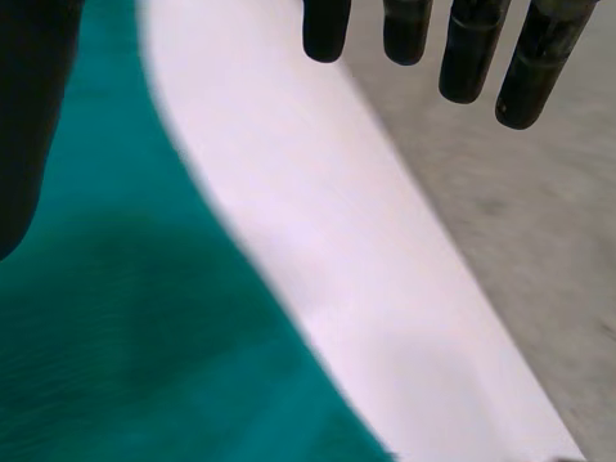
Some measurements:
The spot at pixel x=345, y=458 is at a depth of 12 in.
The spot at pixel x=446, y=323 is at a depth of 21 in.
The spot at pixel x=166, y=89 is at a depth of 15 in.
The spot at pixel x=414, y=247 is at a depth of 23 in.
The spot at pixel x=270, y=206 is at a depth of 16 in.
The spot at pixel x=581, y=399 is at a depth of 25 in.
